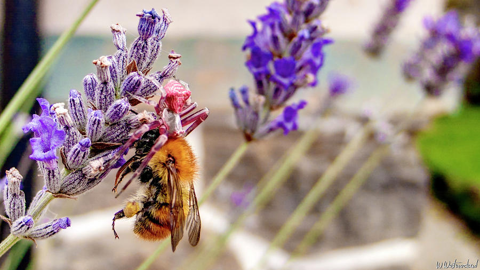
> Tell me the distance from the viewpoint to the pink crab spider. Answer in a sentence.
The depth of the pink crab spider is 2.3 inches.
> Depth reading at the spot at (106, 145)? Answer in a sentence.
The spot at (106, 145) has a depth from the camera of 2.2 inches.
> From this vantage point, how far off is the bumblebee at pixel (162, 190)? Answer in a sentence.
The scene depth at the bumblebee at pixel (162, 190) is 2.5 inches.
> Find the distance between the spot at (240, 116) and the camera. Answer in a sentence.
The spot at (240, 116) appears at a camera distance of 3.3 inches.
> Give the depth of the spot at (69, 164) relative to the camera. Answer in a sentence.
The spot at (69, 164) has a depth from the camera of 2.1 inches.
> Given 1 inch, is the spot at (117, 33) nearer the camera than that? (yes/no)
No.
